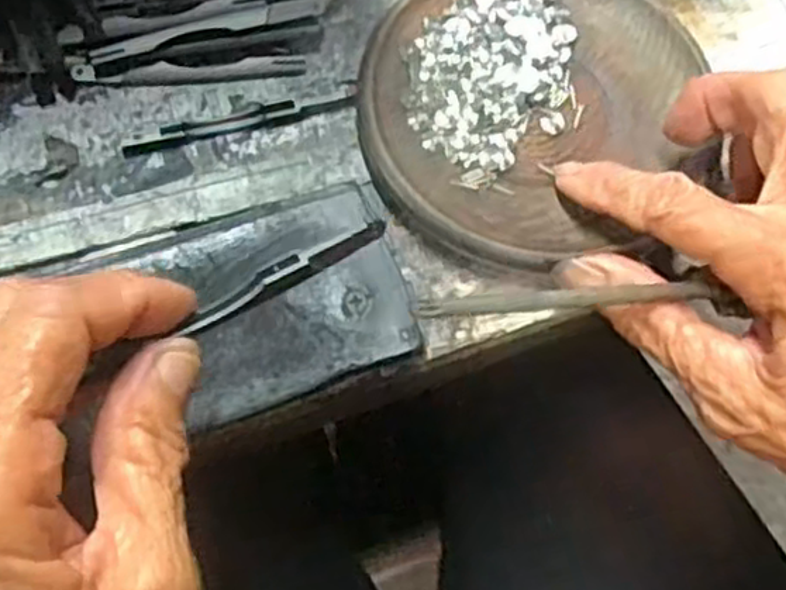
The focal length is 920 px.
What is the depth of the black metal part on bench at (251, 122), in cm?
30.7
